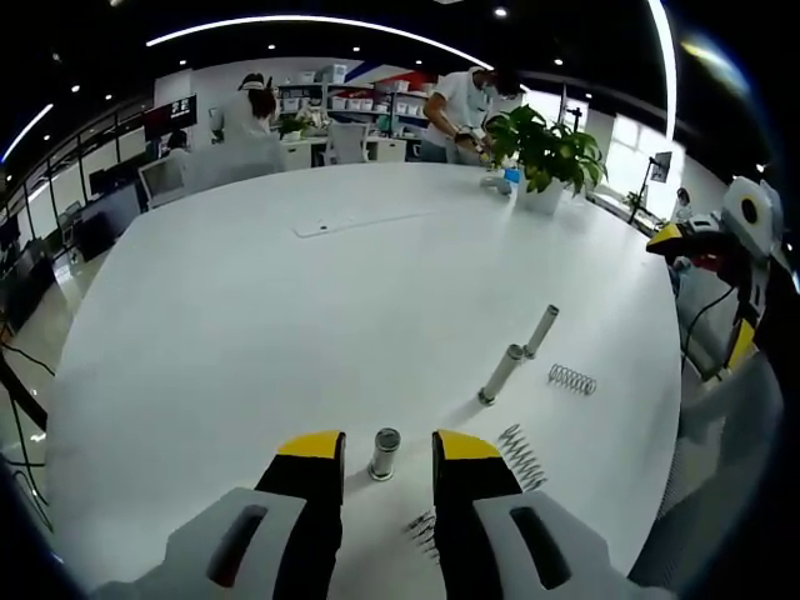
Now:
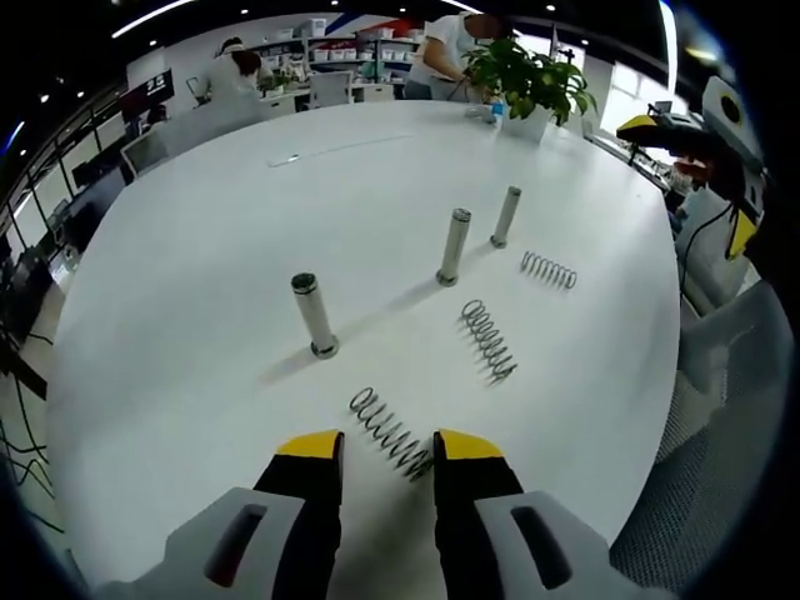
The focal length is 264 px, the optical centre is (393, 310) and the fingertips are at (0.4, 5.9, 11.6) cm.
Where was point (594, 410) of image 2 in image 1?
[602, 501]
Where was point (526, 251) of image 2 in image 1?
[554, 364]
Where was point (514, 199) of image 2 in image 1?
[551, 318]
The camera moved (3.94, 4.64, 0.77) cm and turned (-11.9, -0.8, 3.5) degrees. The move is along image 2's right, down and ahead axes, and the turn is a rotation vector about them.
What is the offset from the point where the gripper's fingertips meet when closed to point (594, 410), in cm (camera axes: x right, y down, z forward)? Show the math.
In image 1: (602, 501)
Lens distortion: too large to triangulate
Estimated depth ≈ 12.9 cm
Right of the camera ≈ 13.4 cm
Down from the camera ≈ 6.7 cm
Offset = (right, down, depth) − fingertips = (13.4, 6.7, 12.9) − (0.4, 5.9, 11.6) = (13.0, 0.8, 1.3) cm
Between the fingers? no
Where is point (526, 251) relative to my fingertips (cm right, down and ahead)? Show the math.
In image 1: (554, 364)
Lens distortion: too large to triangulate
Estimated depth ≈ 20.6 cm
Right of the camera ≈ 11.6 cm
Down from the camera ≈ -5.1 cm
Offset = (right, down, depth) − fingertips = (11.6, -5.1, 20.6) − (0.4, 5.9, 11.6) = (11.2, -11.0, 9.0) cm
Between the fingers? no
